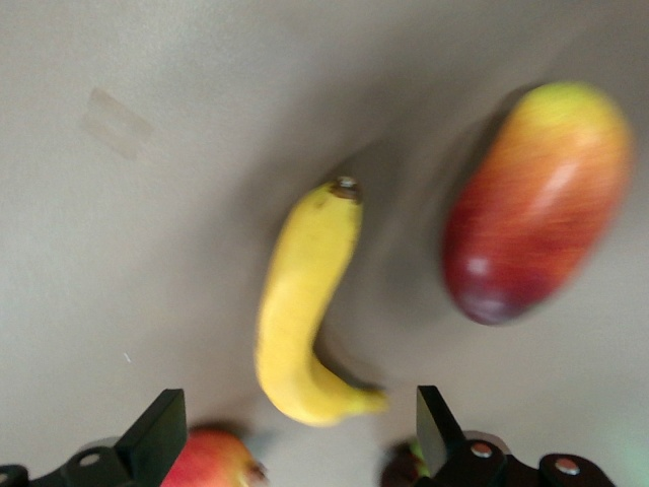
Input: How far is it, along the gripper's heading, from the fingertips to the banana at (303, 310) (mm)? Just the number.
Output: 60
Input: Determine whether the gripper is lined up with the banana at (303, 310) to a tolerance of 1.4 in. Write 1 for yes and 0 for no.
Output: 1
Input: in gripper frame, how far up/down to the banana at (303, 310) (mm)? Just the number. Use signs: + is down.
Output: -22
